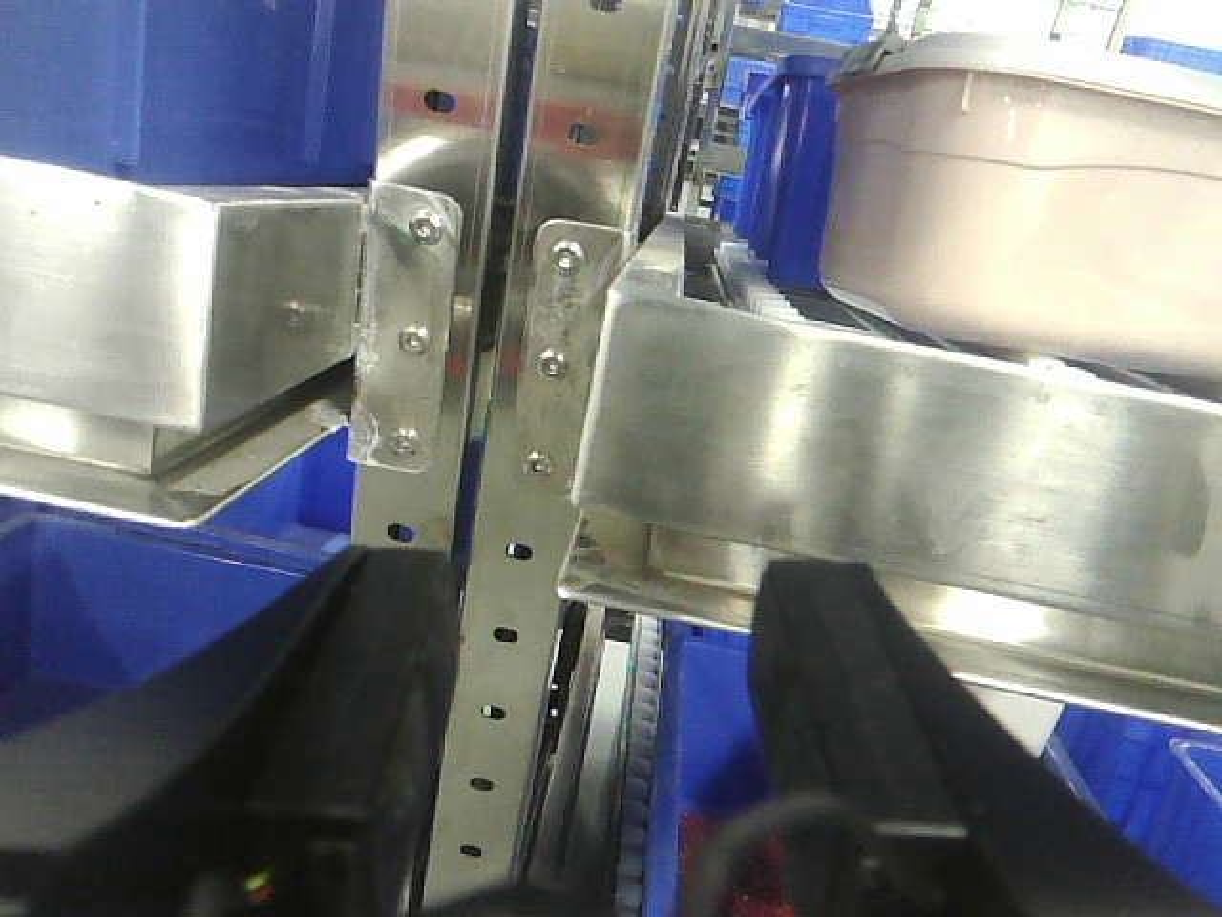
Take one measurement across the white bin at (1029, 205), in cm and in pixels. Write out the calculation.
True span ≈ 16.2 cm
Endpoints: (1018, 351), (1042, 40)
Span in the image = √((1042 − 1018)² + (351 − 40)²) = 312 px
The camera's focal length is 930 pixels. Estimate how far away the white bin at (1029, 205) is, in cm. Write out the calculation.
Distance from the camera = focal length × true span ÷ span in the image = 930 × 16.2 ÷ 312 = 48.3 cm
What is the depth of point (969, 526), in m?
0.279
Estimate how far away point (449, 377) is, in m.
0.415
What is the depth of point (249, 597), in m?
0.854
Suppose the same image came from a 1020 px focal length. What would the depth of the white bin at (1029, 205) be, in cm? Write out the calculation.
Distance from the camera = focal length × true span ÷ span in the image = 1020 × 16.2 ÷ 312 = 53.0 cm
